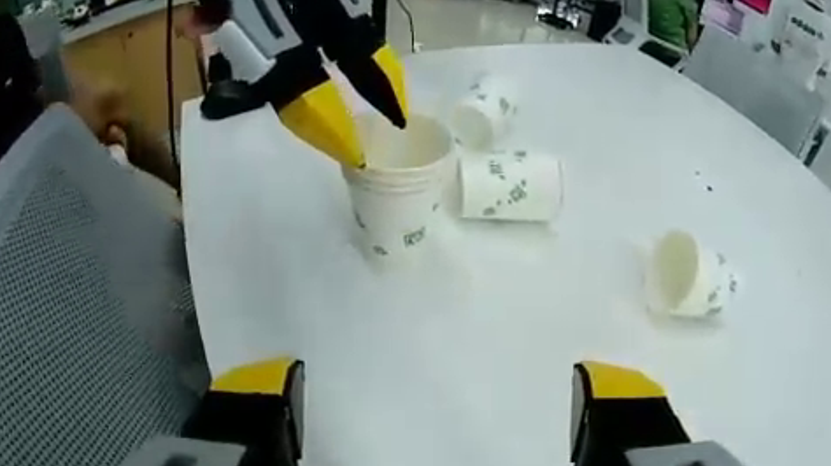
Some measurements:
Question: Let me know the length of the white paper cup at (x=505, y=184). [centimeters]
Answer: Estimated 8.4 cm.

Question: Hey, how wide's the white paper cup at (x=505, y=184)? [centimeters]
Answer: Maybe 5.5 cm.

